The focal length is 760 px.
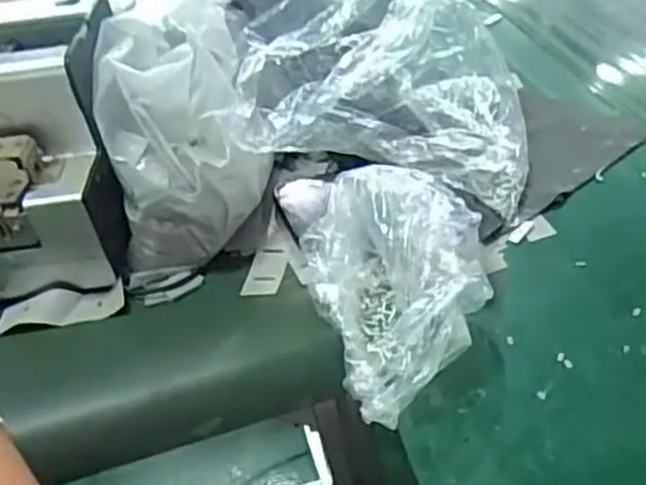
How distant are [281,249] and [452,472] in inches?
8.55

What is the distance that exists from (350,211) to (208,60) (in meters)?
0.153

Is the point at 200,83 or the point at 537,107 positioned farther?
the point at 537,107

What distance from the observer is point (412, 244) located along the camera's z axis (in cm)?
50.1

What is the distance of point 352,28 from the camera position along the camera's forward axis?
61.8 centimetres

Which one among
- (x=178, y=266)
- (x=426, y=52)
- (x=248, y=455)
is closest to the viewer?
(x=178, y=266)

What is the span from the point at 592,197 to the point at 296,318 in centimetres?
24.6

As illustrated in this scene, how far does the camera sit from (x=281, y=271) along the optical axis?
21.01 inches

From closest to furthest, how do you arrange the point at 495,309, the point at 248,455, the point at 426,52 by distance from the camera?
the point at 495,309 → the point at 426,52 → the point at 248,455

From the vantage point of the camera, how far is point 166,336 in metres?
0.512

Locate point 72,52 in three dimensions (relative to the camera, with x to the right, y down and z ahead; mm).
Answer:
(-161, -123, 522)

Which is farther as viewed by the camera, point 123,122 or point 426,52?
point 426,52

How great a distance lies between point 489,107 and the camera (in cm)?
65.7

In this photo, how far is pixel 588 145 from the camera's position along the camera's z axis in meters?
0.610

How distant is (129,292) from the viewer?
540mm

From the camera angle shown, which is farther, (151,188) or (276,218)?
(276,218)

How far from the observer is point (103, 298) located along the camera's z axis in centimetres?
54.7

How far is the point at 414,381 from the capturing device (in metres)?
0.419

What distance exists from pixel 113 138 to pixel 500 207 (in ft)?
0.906

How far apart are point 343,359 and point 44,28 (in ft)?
1.045

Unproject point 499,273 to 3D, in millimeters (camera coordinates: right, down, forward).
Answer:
(122, 21, 515)

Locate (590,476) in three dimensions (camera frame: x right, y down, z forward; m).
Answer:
(0.138, 0.121, 0.378)

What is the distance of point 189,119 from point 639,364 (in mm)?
343
